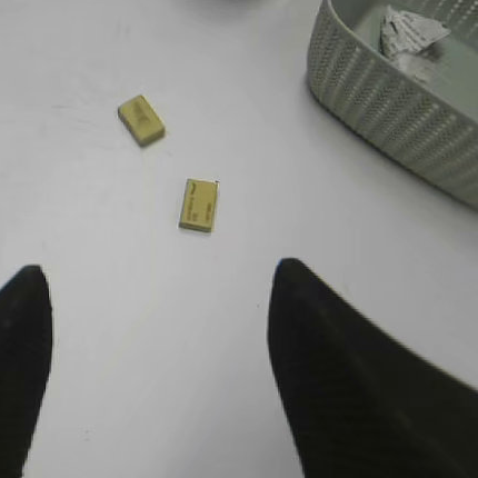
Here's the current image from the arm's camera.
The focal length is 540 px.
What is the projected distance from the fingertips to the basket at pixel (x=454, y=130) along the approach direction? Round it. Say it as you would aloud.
twenty centimetres
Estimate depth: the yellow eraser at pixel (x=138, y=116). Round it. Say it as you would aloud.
thirty-seven centimetres
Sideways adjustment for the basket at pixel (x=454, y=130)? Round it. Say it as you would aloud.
right: seventeen centimetres
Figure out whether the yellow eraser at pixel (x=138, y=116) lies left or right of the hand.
left
